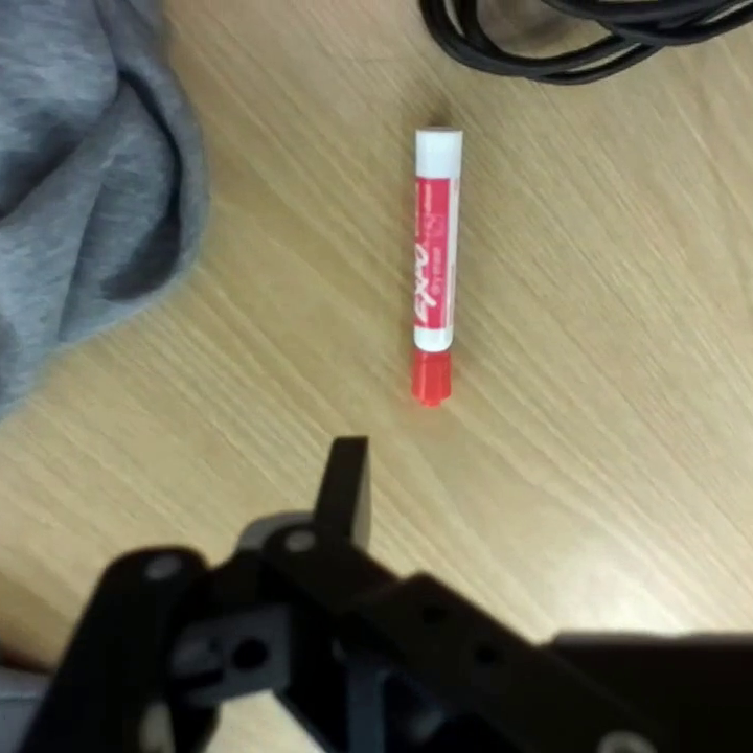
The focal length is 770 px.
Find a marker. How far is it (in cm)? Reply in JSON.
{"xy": [435, 139], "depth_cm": 29.4}
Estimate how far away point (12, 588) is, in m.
0.373
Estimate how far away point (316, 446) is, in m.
0.360
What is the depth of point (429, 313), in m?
0.323
